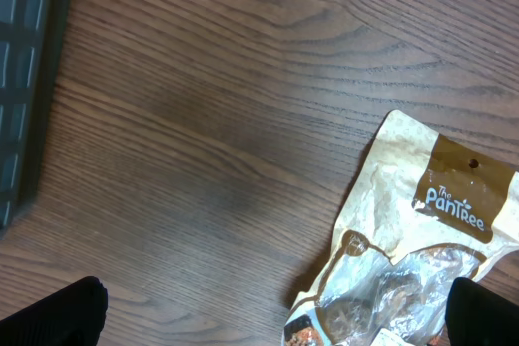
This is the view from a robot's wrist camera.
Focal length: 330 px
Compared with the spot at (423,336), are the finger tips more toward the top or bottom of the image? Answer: Top.
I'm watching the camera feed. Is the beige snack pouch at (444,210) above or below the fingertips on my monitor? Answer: Above.
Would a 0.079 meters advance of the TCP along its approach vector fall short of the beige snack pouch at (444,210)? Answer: Yes.
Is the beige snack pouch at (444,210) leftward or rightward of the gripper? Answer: Right.
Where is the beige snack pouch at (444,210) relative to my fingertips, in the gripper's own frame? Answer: 0.130 meters right, 0.055 meters down, 0.139 meters forward.
